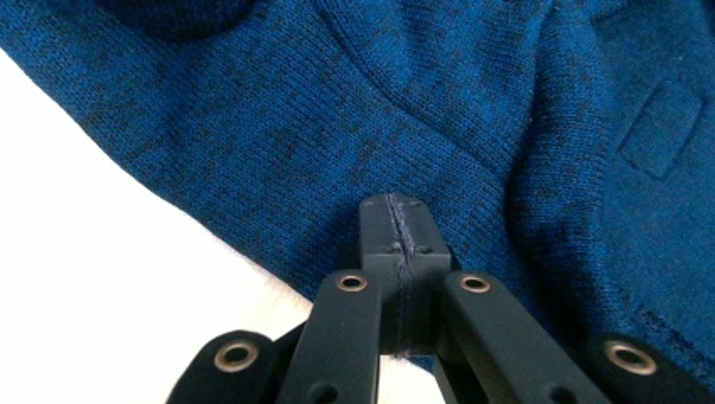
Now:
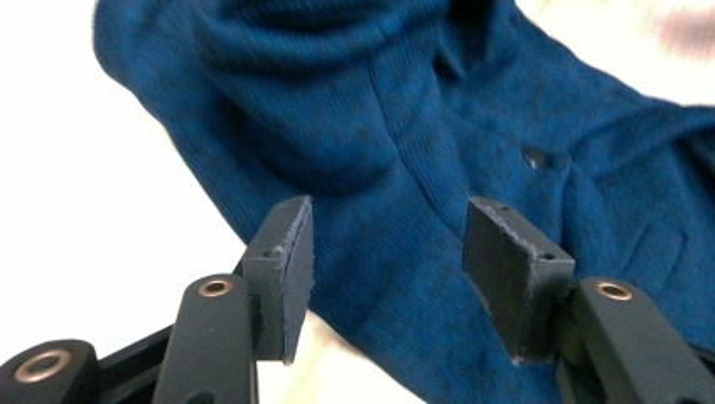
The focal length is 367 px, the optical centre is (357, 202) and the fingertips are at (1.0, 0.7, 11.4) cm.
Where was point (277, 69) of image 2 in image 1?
out of view
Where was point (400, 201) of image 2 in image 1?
[292, 37]
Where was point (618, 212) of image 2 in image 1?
[617, 71]
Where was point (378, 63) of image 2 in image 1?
out of view
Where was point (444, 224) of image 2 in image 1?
[365, 78]
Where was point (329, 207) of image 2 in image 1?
[192, 56]
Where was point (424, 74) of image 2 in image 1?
out of view
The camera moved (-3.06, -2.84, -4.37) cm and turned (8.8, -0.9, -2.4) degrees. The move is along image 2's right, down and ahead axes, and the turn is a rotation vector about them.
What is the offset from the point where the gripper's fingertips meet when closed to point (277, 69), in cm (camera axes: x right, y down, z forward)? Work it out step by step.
Same point in image 1: out of view, so can't triangulate
Estimated depth: about 12.6 cm
Right of the camera = (x - centre x) * depth / focal length = (277 - 357) * 12.6 / 367 = -2.7 cm
Down from the camera = (y - centre y) * depth / focal length = (69 - 202) * 12.6 / 367 = -4.6 cm
From the fingertips = (right, down, depth) - fingertips = (-2.7, -4.6, 12.6) - (1.0, 0.7, 11.4) = (-3.7, -5.3, 1.2) cm
Between the fingers? no
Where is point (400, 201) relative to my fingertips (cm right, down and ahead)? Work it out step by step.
Same point in image 1: (292, 37)
Lens distortion: small
Without the rotation = (292, 37) rotated by (-8.8, 0.9, 2.4) degrees = (307, 99)
Shift in y = 99 - 201 = -102 px
Pixels from centre = 99 - 202 = -103 px
Depth = (focal length * move down - pixels from centre * move ahead) / shift = (367 * (-2.84) - (-103) * (-4.37)) / (-102) = (-1042.28 - 450.11) / (-102) = -1492.39 / (-102) = 14.6 cm
Right of the camera = (x - centre x) * depth / focal length = (400 - 357) * 14.6 / 367 = 1.7 cm
Down from the camera = (y - centre y) * depth / focal length = (201 - 202) * 14.6 / 367 = 0.0 cm
From the fingertips = (right, down, depth) - fingertips = (1.7, 0.0, 14.6) - (1.0, 0.7, 11.4) = (0.7, -0.7, 3.2) cm
Between the fingers? no
